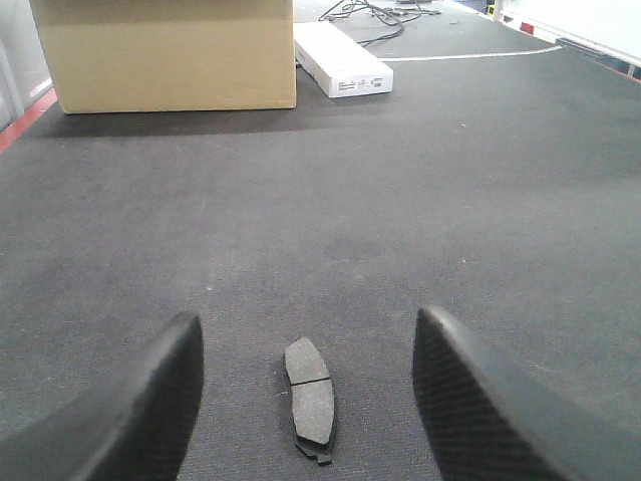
Depth-wise, which is further back, pixel (377, 422) or the conveyor at pixel (451, 200)?
[A] the conveyor at pixel (451, 200)
[B] pixel (377, 422)
Answer: [A]
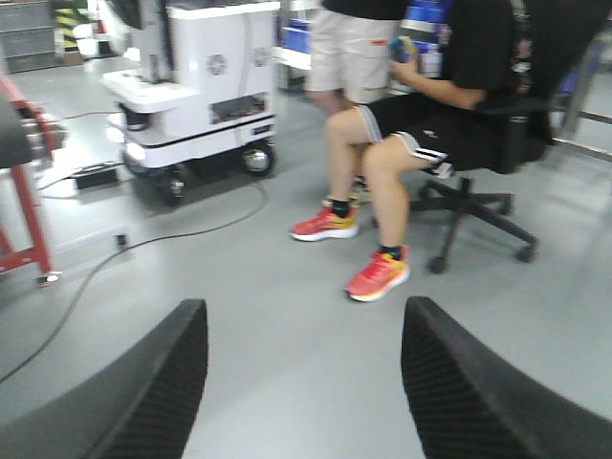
Depth-wise, which is further back, pixel (176, 311) or the white cart at pixel (206, 76)?
[A] pixel (176, 311)
[B] the white cart at pixel (206, 76)
Answer: [B]
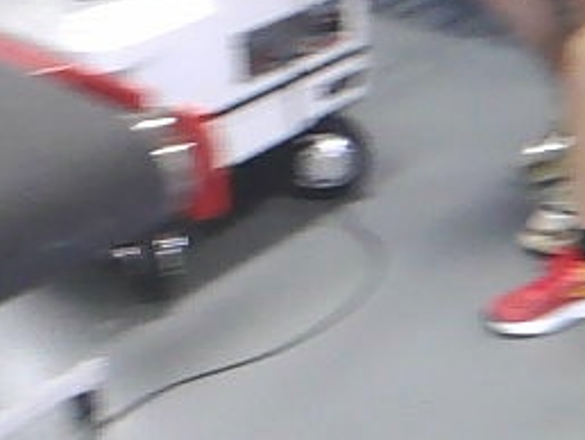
Depth-wise, which is further back, pixel (461, 286) or pixel (32, 193)?
[A] pixel (32, 193)
[B] pixel (461, 286)
Answer: [B]
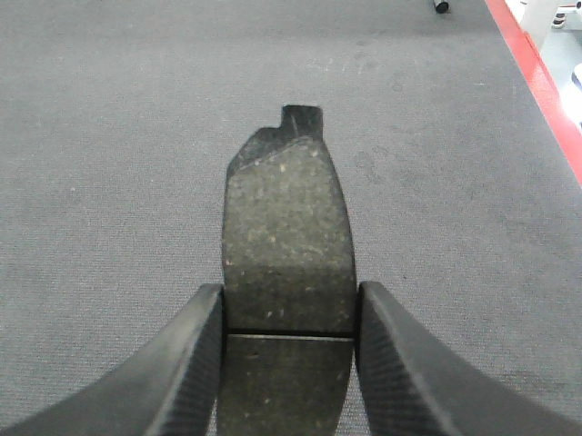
Depth-wise, which is further back, the belt at pixel (289, 236) or pixel (40, 407)?
[A] the belt at pixel (289, 236)
[B] pixel (40, 407)
Answer: [B]
